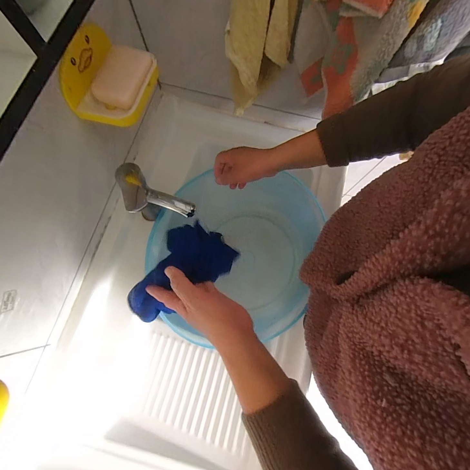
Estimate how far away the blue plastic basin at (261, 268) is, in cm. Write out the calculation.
Edges: (147, 238), (317, 238)
Real span ≈ 39.4 cm
Span in the image = 317 - 147 = 170 px
Focal length ≈ 240 px
Depth = focal length · real span / span in the image = 240 · 39.4 / 170 = 55.6 cm
